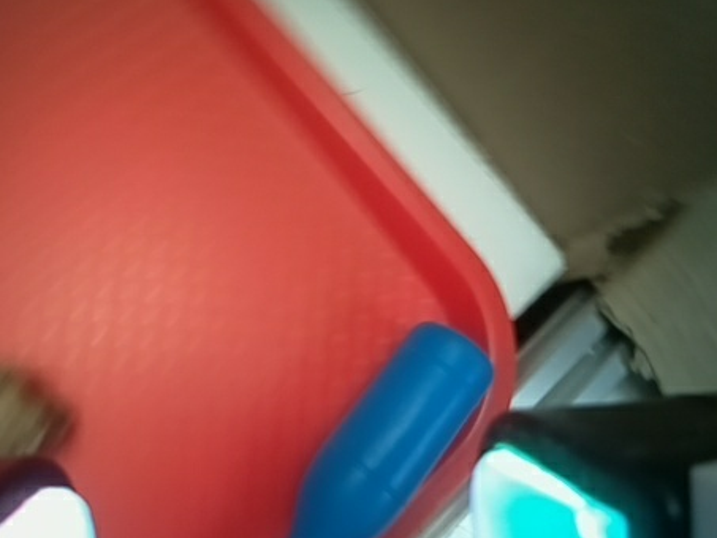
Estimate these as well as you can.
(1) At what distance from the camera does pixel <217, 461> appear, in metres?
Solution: approximately 0.175 metres
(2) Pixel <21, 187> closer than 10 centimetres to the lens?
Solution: no
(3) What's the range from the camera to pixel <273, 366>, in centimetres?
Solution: approximately 18.5 centimetres
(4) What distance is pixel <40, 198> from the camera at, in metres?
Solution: approximately 0.176 metres
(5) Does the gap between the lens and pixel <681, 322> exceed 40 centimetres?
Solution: no
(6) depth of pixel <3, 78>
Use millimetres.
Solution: approximately 182 millimetres
